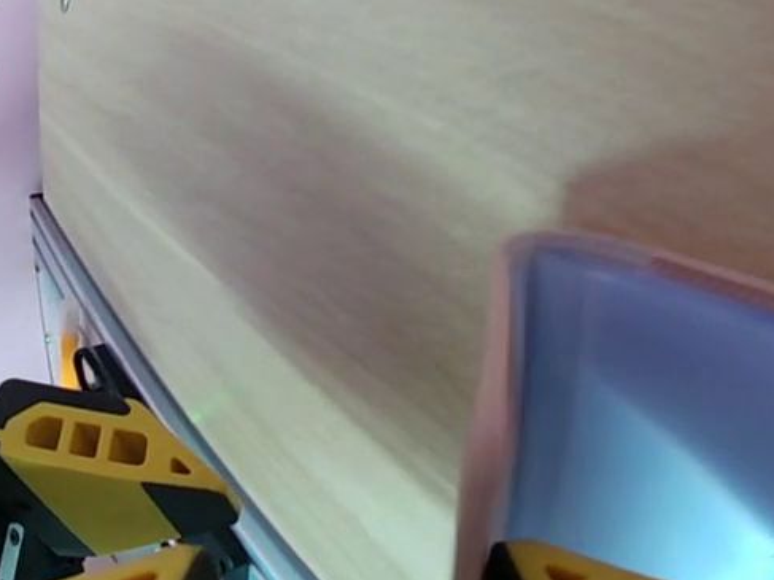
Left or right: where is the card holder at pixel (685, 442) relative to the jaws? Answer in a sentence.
To grasp the card holder at pixel (685, 442), the jaws have to slide right.
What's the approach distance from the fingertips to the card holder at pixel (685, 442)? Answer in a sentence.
The axial distance from the jaws to the card holder at pixel (685, 442) is 20 mm.
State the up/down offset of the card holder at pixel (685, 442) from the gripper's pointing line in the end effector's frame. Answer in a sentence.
To bring the jaws onto the card holder at pixel (685, 442) vertically in the wrist view, the gripper should travel 3 mm up.
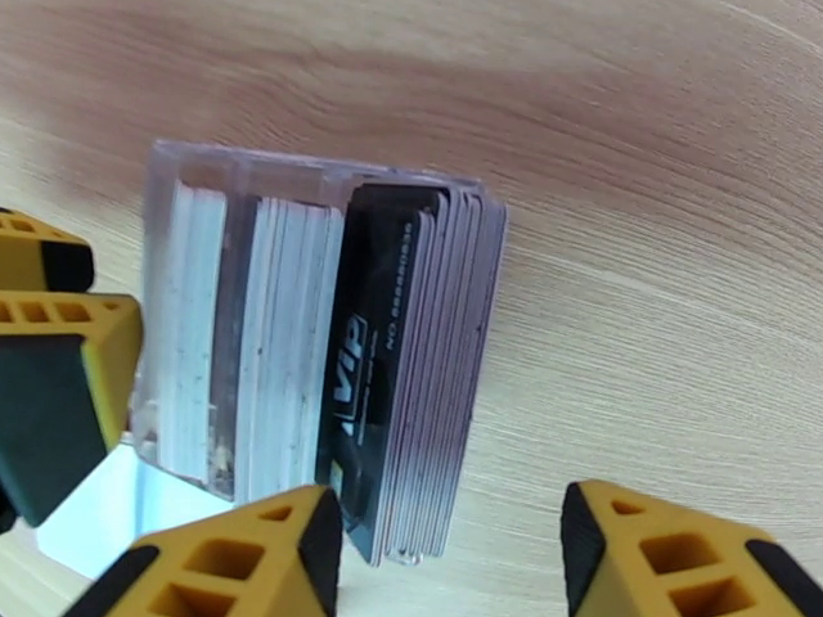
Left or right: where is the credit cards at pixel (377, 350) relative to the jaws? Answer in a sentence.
To grasp the credit cards at pixel (377, 350), the jaws have to slide left.
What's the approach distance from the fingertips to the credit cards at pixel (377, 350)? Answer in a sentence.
The axial distance from the jaws to the credit cards at pixel (377, 350) is 34 mm.
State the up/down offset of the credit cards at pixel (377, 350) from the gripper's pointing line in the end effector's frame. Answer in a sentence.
To bring the jaws onto the credit cards at pixel (377, 350) vertically in the wrist view, the gripper should travel 11 mm up.
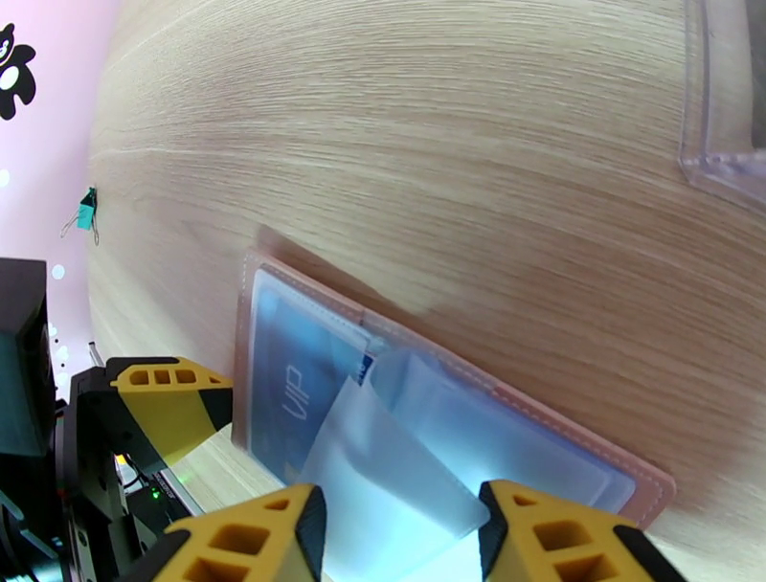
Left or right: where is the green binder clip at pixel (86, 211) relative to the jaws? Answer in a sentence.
To grasp the green binder clip at pixel (86, 211), the jaws have to slide left.
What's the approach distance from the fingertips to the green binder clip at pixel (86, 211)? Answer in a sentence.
The axial distance from the jaws to the green binder clip at pixel (86, 211) is 273 mm.
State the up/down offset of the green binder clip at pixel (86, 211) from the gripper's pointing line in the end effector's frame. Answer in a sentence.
To bring the jaws onto the green binder clip at pixel (86, 211) vertically in the wrist view, the gripper should travel 22 mm up.
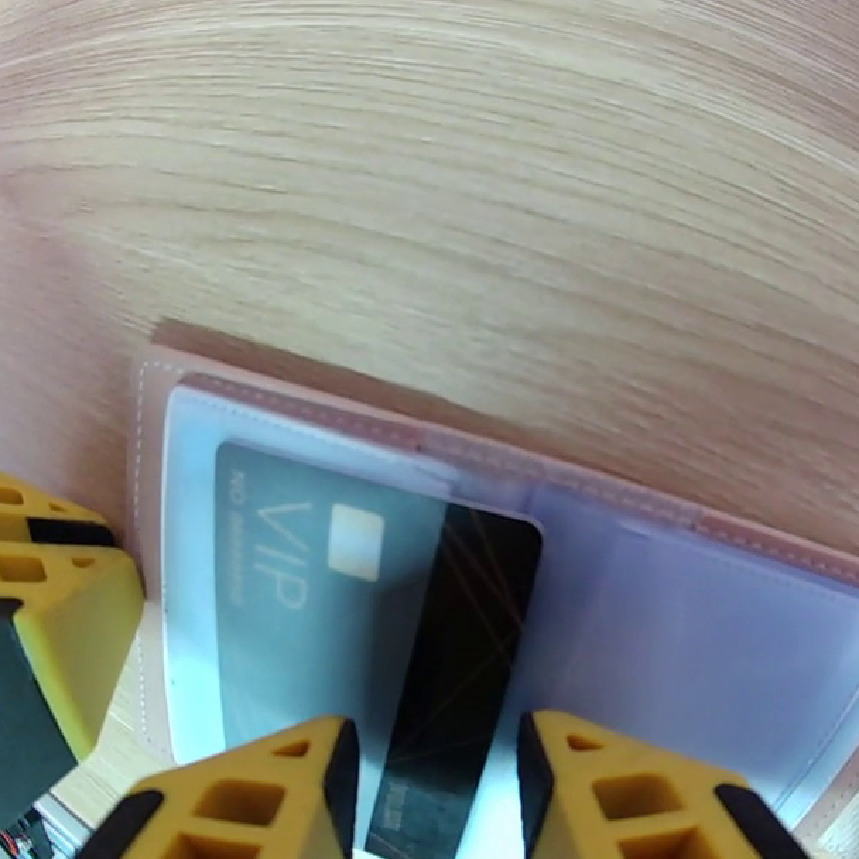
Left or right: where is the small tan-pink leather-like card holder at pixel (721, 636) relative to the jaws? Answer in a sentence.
To grasp the small tan-pink leather-like card holder at pixel (721, 636), the jaws have to slide right.
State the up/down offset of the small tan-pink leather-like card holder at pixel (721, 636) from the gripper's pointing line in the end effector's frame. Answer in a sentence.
To bring the jaws onto the small tan-pink leather-like card holder at pixel (721, 636) vertically in the wrist view, the gripper should travel 20 mm up.
